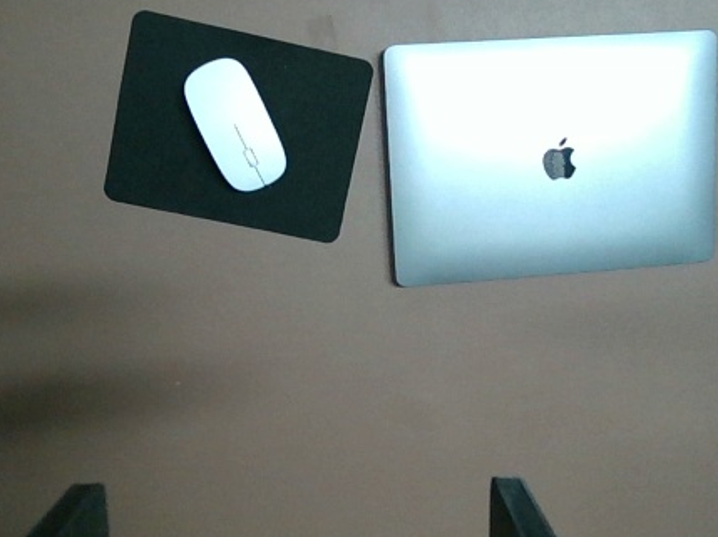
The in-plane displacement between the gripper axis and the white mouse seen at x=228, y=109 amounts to 9 centimetres left and 15 centimetres up.
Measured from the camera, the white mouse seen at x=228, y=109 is 54 centimetres away.
